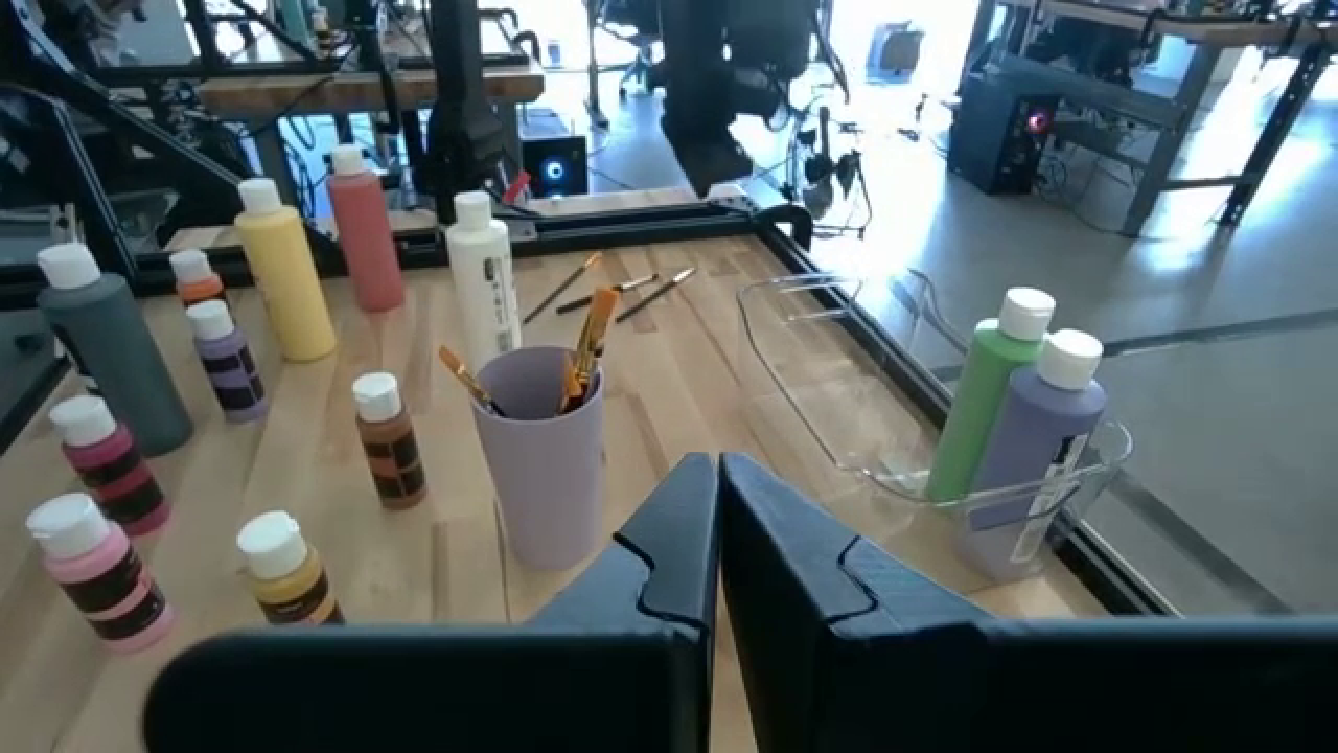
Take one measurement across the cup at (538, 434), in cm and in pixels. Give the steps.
Real size ≈ 14.2 cm
Endpoints: (538, 348), (538, 567)
Size in pixels = 567 − 348 = 219 px
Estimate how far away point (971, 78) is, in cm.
326.0
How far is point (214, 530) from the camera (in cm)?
45.8
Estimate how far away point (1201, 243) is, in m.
2.849
